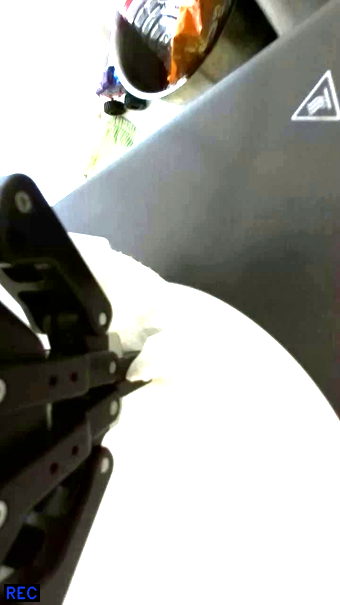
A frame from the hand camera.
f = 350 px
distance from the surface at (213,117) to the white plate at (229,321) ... 84 mm.
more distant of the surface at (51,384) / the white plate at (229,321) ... The white plate at (229,321).
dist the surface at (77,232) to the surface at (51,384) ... 141 mm.
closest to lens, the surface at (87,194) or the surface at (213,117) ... The surface at (213,117).
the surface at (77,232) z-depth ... 211 mm.
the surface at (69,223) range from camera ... 217 mm.
